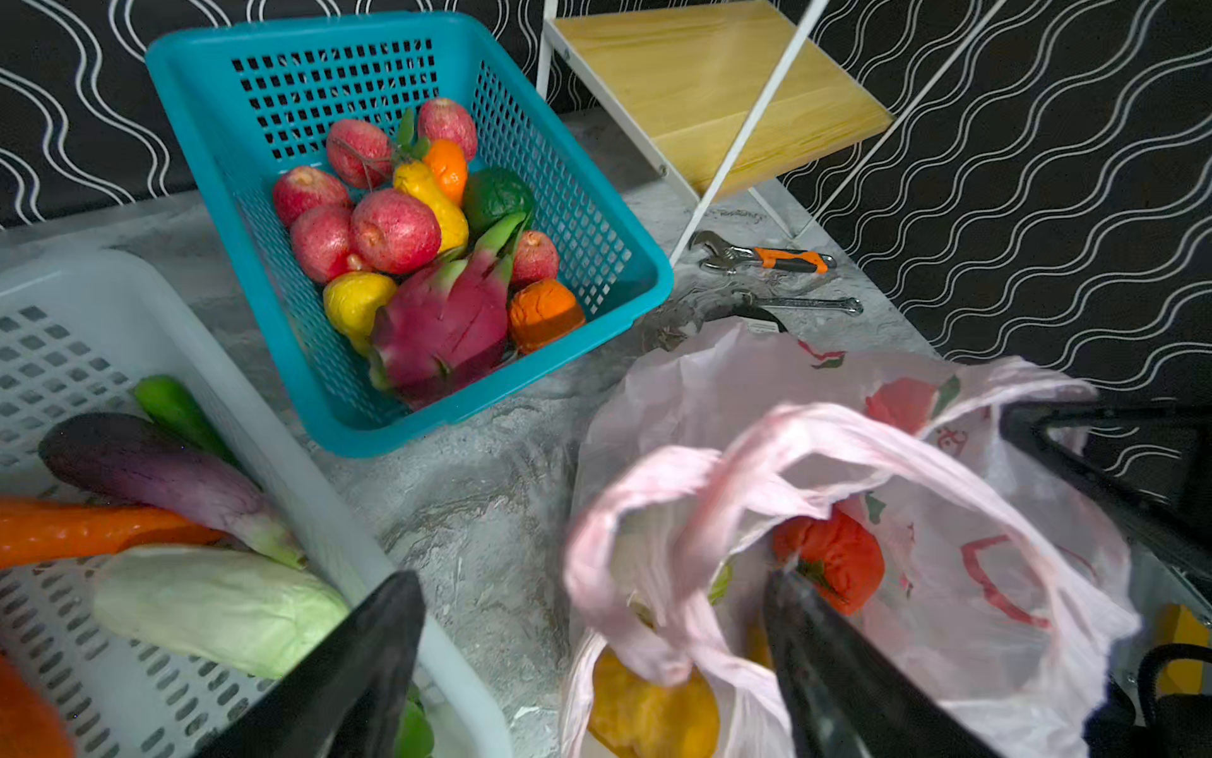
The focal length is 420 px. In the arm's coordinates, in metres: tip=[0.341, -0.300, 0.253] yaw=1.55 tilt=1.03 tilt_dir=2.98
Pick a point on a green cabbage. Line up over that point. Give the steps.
Green cabbage: pixel (216, 604)
Spot straight below the gripper: (510, 622)
Offset right in the image ≈ -0.155 m
Offset up in the image ≈ 0.007 m
Image right, in the arm's axes = (cos(yaw), sin(yaw)) = (cos(1.55), sin(1.55)) = (0.021, 1.000)
Image up, in the arm's axes = (-sin(yaw), cos(yaw)) = (-1.000, 0.021)
Move = offset right · image right + offset up · image up = -0.155 · (0.021, 1.000) + 0.007 · (-1.000, 0.021) = (-0.010, -0.155) m
Goal = tip + move = (0.341, -0.300) + (-0.010, -0.155) = (0.331, -0.455) m
Length of the move = √((-0.010)² + (-0.155)²) = 0.155 m
Already lined up (within 0.02 m)? 0.155 ≥ 0.02, so no
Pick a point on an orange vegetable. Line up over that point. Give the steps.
Orange vegetable: pixel (545, 309)
Spot straight below the gripper: (510, 622)
Offset right in the image ≈ 0.001 m
Offset up in the image ≈ 0.199 m
Image right, in the arm's axes = (cos(yaw), sin(yaw)) = (cos(1.55), sin(1.55)) = (0.021, 1.000)
Image up, in the arm's axes = (-sin(yaw), cos(yaw)) = (-1.000, 0.021)
Move = offset right · image right + offset up · image up = 0.001 · (0.021, 1.000) + 0.199 · (-1.000, 0.021) = (-0.199, 0.005) m
Goal = tip + move = (0.341, -0.300) + (-0.199, 0.005) = (0.142, -0.295) m
Length of the move = √((-0.199)² + 0.005²) = 0.199 m
Already lined up (within 0.02 m)? 0.199 ≥ 0.02, so no
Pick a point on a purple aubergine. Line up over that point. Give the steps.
Purple aubergine: pixel (111, 453)
Spot straight below the gripper: (510, 622)
Offset right in the image ≈ -0.236 m
Offset up in the image ≈ 0.076 m
Image right, in the arm's axes = (cos(yaw), sin(yaw)) = (cos(1.55), sin(1.55)) = (0.021, 1.000)
Image up, in the arm's axes = (-sin(yaw), cos(yaw)) = (-1.000, 0.021)
Move = offset right · image right + offset up · image up = -0.236 · (0.021, 1.000) + 0.076 · (-1.000, 0.021) = (-0.081, -0.234) m
Goal = tip + move = (0.341, -0.300) + (-0.081, -0.234) = (0.260, -0.534) m
Length of the move = √((-0.081)² + (-0.234)²) = 0.248 m
Already lined up (within 0.02 m)? 0.248 ≥ 0.02, so no
